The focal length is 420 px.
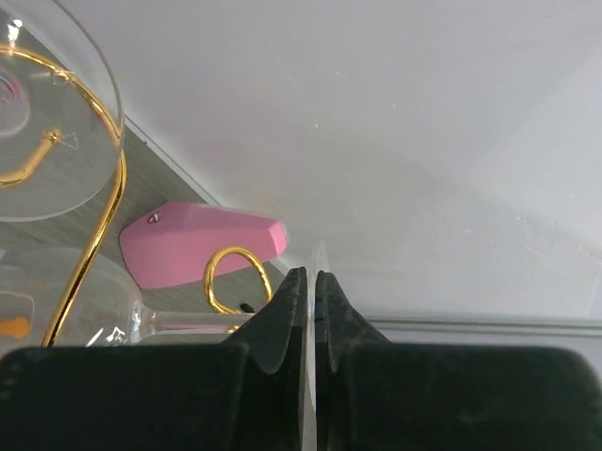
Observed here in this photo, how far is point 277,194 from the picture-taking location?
0.67 metres

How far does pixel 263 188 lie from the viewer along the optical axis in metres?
0.66

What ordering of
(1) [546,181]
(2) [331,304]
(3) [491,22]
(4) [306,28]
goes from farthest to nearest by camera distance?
(1) [546,181] > (4) [306,28] > (3) [491,22] > (2) [331,304]

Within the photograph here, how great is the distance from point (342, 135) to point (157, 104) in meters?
0.24

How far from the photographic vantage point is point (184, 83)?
0.49 metres

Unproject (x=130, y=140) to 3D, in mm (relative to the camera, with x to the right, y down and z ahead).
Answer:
(-223, -111, 550)

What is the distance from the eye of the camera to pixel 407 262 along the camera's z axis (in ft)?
2.59

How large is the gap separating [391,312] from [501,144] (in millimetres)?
621

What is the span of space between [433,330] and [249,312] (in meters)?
0.52

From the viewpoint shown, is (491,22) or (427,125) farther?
(427,125)

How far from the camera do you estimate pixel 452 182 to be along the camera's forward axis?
1.863ft

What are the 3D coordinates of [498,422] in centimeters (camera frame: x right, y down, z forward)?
(1.5, 1.5, 3.0)

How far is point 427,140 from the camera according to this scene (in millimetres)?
507

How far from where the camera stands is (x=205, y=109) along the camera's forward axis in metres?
0.53

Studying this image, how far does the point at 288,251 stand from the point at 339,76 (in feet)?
1.48

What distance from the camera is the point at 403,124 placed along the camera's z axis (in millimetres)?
491

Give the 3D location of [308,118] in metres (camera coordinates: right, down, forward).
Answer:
(0.010, -0.131, 0.509)

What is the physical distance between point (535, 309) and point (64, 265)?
0.87 metres

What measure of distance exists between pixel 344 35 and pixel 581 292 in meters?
0.69

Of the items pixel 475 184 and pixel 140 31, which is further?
pixel 475 184

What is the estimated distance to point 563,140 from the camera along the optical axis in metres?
0.47

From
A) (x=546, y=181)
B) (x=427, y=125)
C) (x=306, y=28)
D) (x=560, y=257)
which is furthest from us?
(x=560, y=257)

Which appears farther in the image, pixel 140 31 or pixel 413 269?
pixel 413 269
